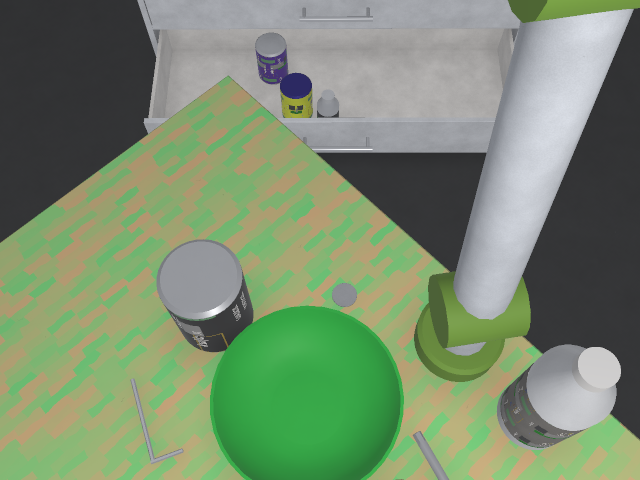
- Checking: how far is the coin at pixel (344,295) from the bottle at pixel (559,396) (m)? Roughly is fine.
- 0.24 metres
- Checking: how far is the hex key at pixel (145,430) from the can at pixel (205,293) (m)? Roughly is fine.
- 0.16 metres
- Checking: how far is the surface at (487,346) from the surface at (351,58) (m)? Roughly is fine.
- 1.22 metres
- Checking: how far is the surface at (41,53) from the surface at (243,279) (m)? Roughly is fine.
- 1.43 metres
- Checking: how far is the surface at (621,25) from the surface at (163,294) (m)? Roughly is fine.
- 0.40 metres
